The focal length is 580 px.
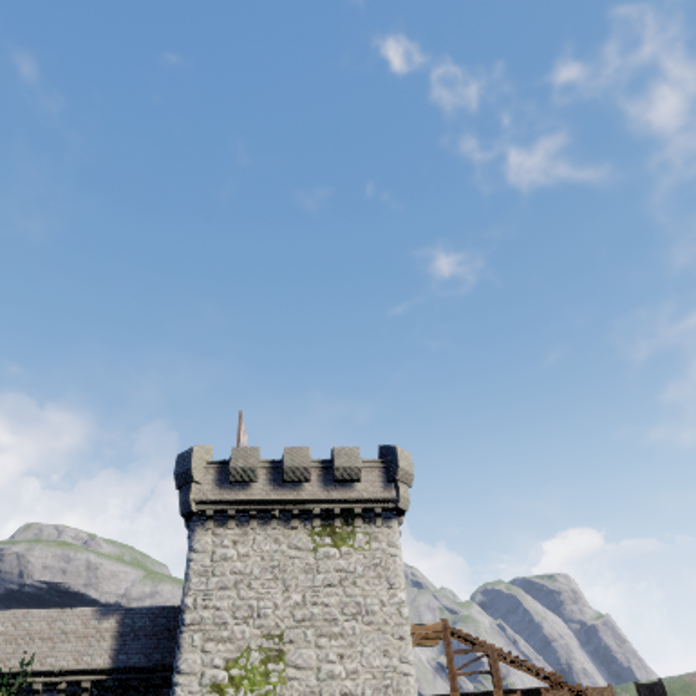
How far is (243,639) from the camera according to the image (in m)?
23.9

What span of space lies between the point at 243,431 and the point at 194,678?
1381cm

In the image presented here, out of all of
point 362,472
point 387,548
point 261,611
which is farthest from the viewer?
point 362,472

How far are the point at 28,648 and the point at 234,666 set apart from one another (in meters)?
9.64

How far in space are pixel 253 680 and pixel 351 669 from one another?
13.1 feet

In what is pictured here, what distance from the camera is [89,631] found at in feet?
84.3

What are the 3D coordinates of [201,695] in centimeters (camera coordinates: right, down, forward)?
(-580, 1392, 2240)

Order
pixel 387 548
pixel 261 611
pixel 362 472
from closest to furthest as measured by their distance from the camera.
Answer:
pixel 261 611, pixel 387 548, pixel 362 472

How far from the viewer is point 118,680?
24.8 m

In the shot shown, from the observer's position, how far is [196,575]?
25.3 m

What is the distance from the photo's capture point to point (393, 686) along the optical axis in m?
23.3

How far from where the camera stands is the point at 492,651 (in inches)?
1059

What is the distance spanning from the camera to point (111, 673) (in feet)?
81.4

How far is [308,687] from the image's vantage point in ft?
75.2

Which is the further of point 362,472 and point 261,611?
point 362,472

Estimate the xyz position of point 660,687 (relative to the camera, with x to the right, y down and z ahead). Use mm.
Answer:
(13333, 14772, 24402)

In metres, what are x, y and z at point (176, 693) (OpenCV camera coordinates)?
(-6.80, 13.84, 22.40)

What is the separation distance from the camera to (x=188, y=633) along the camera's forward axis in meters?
23.8

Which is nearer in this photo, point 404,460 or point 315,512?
point 315,512

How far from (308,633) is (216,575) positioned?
4.78 meters

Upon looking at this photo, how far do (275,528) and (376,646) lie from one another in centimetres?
681

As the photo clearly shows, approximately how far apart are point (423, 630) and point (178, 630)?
38.1 feet

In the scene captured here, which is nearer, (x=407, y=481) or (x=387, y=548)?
(x=387, y=548)
